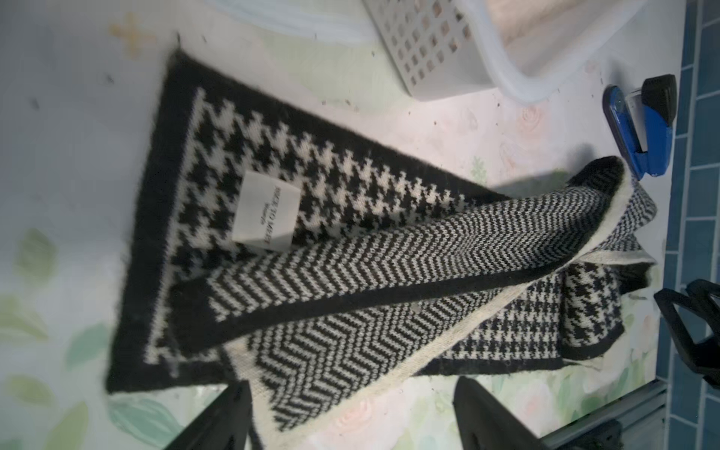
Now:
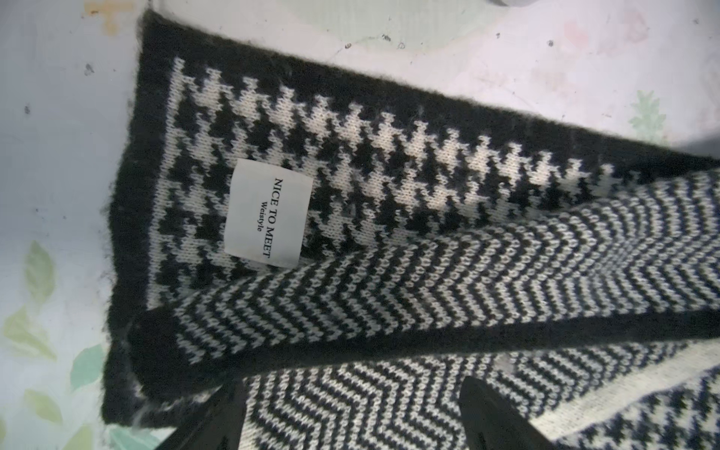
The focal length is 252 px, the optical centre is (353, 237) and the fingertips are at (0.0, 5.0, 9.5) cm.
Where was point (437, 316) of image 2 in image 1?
[380, 281]
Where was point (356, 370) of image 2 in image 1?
[329, 321]
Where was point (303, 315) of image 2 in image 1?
[301, 281]
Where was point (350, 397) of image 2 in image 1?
[325, 341]
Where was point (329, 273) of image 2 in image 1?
[319, 252]
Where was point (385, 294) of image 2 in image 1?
[351, 266]
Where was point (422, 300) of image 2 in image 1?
[372, 270]
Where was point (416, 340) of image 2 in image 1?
[368, 297]
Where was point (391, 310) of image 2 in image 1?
[354, 277]
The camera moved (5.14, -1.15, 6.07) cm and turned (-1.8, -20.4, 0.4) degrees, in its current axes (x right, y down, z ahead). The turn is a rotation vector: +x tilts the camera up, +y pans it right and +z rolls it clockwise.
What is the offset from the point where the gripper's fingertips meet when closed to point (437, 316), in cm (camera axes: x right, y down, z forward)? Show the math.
Match in image 1: (380, 281)
Lens distortion: small
Corrected for the turn = (380, 281) rotated by (1.8, 20.4, -0.4) degrees = (479, 277)
Disparity in x = 479 − 437 = 42 px
Pixels from centre = 479 − 353 = 126 px
Depth = (focal length × move right − pixels from centre × move ahead) / disparity = (252 × 5.14 − 126 × 6.07) / 42 = (1295.28 − 764.82) / 42 = 530.46 / 42 = 12.6 cm
Right of the camera ≈ 4.2 cm
Down from the camera ≈ 3.8 cm
Offset = (right, down, depth) − fingertips = (4.2, 3.8, 12.6) − (0.0, 5.0, 9.5) = (4.2, -1.2, 3.1) cm
Between the fingers? no
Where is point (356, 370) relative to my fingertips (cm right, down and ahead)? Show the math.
Match in image 1: (329, 321)
Lens distortion: small
Corrected for the turn = (329, 321) rotated by (1.8, 20.4, -0.4) degrees = (421, 314)
Disparity in x = 421 − 356 = 65 px
Pixels from centre = 421 − 353 = 68 px
Depth = (focal length × move right − pixels from centre × move ahead) / disparity = (252 × 5.14 − 68 × 6.07) / 65 = (1295.28 − 412.76) / 65 = 882.52 / 65 = 13.6 cm
Right of the camera ≈ 0.2 cm
Down from the camera ≈ 6.7 cm
Offset = (right, down, depth) − fingertips = (0.2, 6.7, 13.6) − (0.0, 5.0, 9.5) = (0.2, 1.7, 4.1) cm
Between the fingers? no
